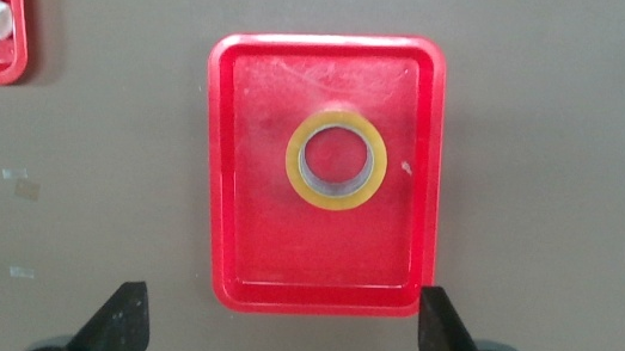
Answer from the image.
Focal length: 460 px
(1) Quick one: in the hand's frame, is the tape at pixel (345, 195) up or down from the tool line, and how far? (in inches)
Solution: 2.1 inches down
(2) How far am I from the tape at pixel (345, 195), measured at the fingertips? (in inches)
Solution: 13.8 inches
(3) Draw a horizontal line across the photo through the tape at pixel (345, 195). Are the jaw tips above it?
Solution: no
